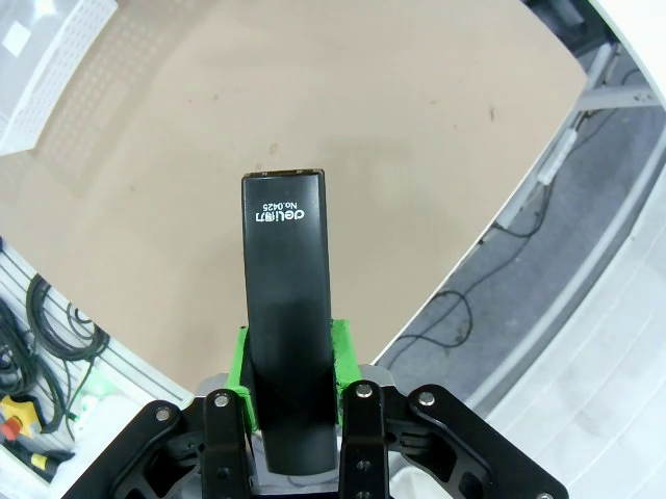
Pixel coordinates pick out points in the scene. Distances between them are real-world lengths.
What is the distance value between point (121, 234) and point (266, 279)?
31.5 centimetres

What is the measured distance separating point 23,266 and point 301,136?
55.1cm

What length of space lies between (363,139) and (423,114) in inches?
2.57

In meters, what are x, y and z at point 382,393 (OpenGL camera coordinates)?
(0.015, -0.040, -0.107)

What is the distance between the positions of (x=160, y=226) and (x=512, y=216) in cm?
127.9

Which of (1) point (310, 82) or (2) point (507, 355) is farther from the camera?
(2) point (507, 355)

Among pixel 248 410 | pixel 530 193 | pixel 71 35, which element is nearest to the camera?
pixel 248 410

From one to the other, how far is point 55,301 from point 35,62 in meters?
0.409

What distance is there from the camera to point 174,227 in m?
0.364

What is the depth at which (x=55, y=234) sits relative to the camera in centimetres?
35.7

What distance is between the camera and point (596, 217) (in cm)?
133.1

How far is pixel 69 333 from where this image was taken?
53.4 centimetres

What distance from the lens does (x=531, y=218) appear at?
1.318 m

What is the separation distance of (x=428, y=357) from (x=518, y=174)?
3.923 feet

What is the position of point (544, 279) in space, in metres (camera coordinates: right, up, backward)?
(0.866, -0.086, -1.387)

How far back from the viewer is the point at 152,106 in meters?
0.332

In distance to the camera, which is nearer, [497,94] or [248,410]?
[248,410]

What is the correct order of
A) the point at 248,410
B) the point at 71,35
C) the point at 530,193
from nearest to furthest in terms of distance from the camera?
the point at 248,410 < the point at 71,35 < the point at 530,193

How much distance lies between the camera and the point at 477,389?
150.5cm

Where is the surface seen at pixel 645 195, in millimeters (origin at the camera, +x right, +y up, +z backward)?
(1411, 282, -1276)

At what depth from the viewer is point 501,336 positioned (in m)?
1.441

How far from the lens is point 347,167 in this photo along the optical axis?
1.178ft

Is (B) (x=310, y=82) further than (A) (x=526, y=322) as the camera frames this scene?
No
